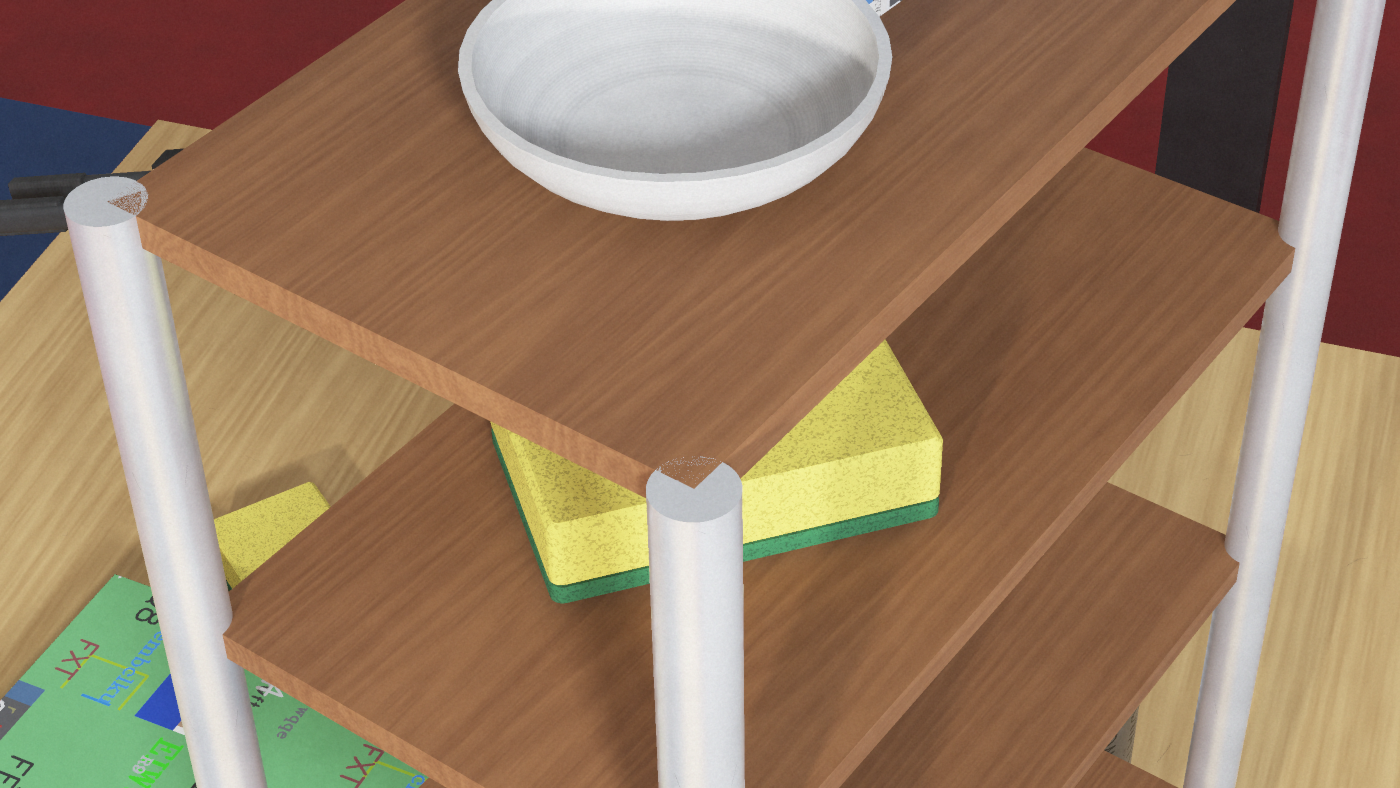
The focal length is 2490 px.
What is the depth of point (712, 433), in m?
0.513
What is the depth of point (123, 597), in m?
1.186
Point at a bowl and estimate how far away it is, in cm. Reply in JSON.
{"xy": [674, 97], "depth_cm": 59.8}
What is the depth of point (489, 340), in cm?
53.7
